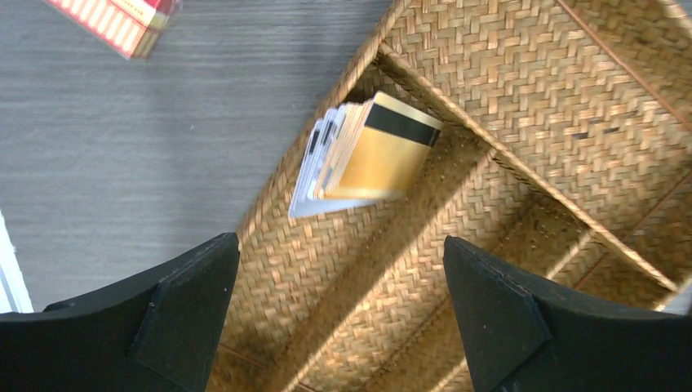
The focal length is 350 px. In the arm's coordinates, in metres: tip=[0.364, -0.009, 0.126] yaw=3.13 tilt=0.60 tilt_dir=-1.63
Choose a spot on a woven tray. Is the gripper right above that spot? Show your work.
Woven tray: pixel (556, 175)
Spot straight below the gripper: (336, 202)
Gap right in the image: about 0.164 m
Gap up in the image: about 0.005 m
Image right, in the arm's axes = (cos(yaw), sin(yaw)) = (cos(3.13), sin(3.13)) = (-1.000, 0.012)
Image up, in the arm's axes = (-sin(yaw), cos(yaw)) = (-0.012, -1.000)
Move = gap right * image right + gap up * image up = 0.164 * (-1.000, 0.012) + 0.005 * (-0.012, -1.000) = (-0.164, -0.003) m
Goal = tip + move = (0.364, -0.009) + (-0.164, -0.003) = (0.200, -0.012) m
Length of the move = sqrt((-0.164)^2 + (-0.003)^2) = 0.164 m
Lined up (within 0.02 m)? 0.164 >= 0.02, so no
